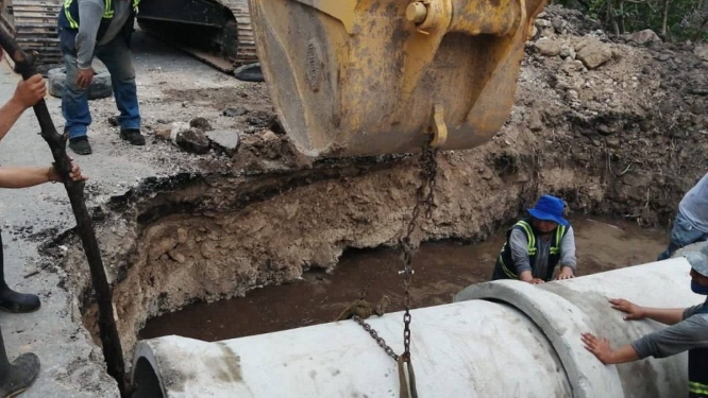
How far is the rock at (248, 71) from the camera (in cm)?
783.6
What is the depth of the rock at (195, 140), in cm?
541.0
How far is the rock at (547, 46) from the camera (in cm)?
826.6
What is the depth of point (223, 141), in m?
5.492
